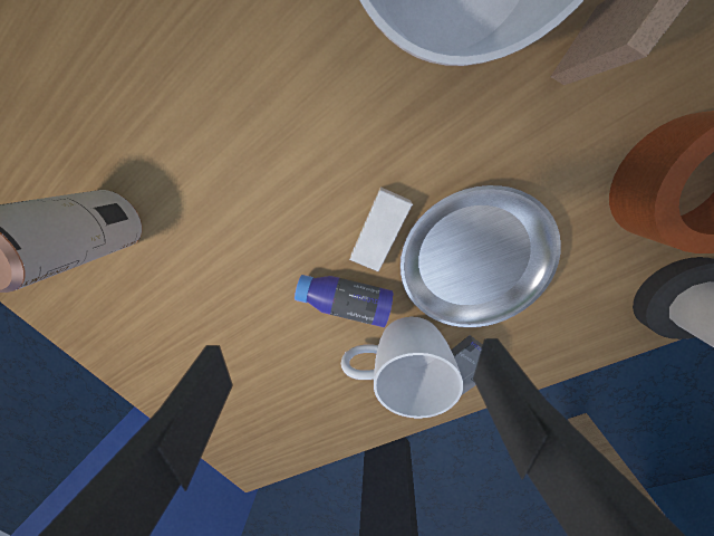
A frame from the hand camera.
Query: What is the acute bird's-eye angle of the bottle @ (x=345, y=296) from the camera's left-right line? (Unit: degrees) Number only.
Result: 13
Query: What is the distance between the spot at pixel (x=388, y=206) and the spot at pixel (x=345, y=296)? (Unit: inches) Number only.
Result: 4
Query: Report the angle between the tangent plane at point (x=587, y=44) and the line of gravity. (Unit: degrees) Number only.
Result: 0
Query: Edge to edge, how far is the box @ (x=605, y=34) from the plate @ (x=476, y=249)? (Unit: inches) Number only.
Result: 3
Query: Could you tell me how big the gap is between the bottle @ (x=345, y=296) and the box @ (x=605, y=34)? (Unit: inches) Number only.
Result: 9
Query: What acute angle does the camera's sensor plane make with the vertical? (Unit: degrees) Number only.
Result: 66
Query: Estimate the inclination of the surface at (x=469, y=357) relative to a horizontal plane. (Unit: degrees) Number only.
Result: 0
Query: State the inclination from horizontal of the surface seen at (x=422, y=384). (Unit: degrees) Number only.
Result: 84
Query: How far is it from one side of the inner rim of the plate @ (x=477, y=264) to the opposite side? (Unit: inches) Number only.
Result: 6
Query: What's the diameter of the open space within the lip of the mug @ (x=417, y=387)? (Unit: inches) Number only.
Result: 3
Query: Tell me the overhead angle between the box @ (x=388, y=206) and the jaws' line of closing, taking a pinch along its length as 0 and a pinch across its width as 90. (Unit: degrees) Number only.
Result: 67
